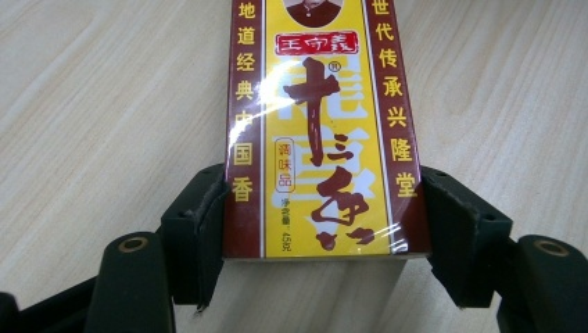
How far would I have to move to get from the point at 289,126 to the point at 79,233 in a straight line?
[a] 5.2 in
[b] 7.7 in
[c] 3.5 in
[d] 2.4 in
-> c
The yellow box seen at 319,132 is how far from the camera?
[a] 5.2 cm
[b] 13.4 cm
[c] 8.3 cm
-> c
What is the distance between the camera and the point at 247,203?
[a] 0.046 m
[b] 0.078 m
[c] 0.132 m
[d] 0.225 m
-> b
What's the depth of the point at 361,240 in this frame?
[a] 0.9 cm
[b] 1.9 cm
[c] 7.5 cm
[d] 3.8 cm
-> c
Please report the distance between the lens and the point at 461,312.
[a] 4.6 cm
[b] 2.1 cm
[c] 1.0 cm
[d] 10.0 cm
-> d
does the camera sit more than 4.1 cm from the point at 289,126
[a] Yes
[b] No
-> a
